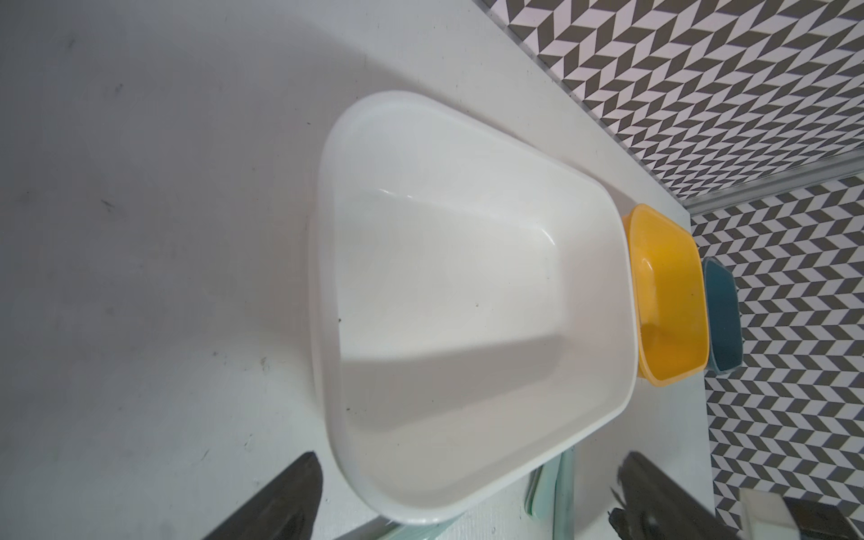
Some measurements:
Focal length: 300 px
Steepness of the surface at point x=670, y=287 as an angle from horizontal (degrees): 76°
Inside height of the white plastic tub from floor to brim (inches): 2.6 inches
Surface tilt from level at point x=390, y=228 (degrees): 0°
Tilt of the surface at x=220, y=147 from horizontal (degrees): 0°
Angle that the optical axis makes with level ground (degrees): 53°
